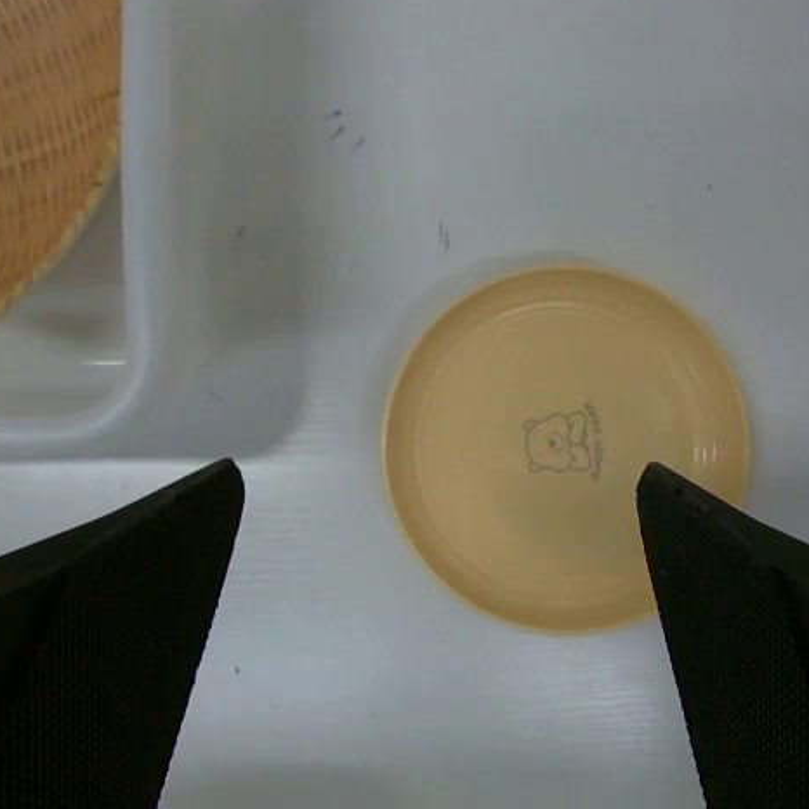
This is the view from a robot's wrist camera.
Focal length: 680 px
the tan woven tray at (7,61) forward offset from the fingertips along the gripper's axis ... 279 mm
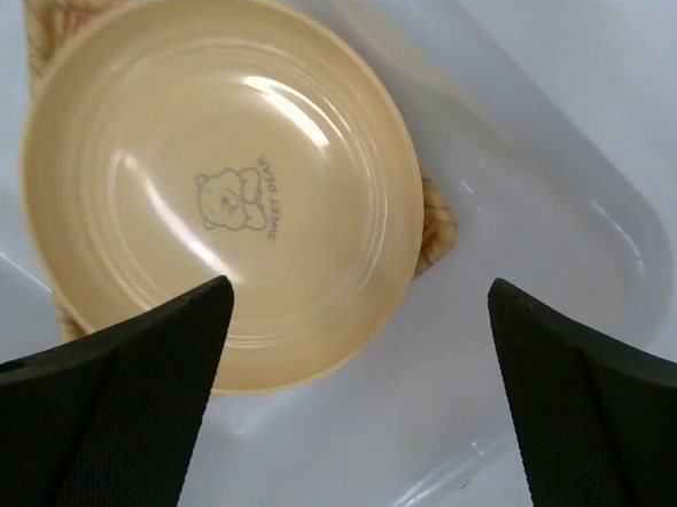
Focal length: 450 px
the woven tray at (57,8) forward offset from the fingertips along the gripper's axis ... 127 mm
